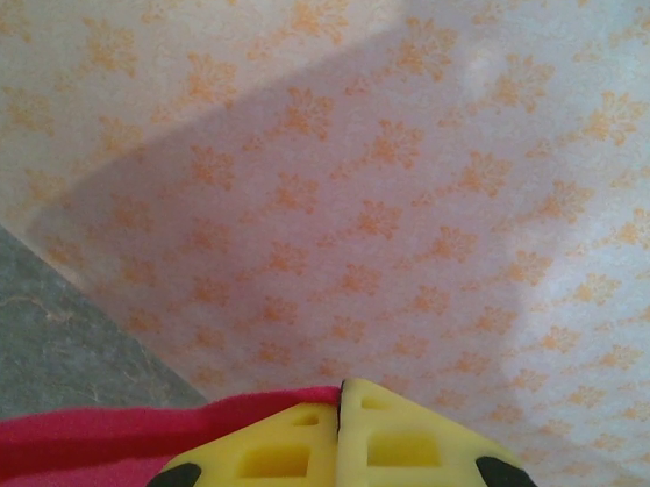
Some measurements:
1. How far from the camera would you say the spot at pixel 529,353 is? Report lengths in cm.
approximately 62.4 cm
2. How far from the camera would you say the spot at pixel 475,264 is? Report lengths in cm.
approximately 53.5 cm
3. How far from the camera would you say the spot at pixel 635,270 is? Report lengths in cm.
approximately 51.6 cm
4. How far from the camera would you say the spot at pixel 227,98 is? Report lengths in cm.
approximately 43.5 cm
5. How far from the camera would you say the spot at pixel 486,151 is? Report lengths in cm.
approximately 44.4 cm
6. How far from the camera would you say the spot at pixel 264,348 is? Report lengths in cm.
approximately 66.7 cm
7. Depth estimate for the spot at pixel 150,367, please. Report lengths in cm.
approximately 67.5 cm
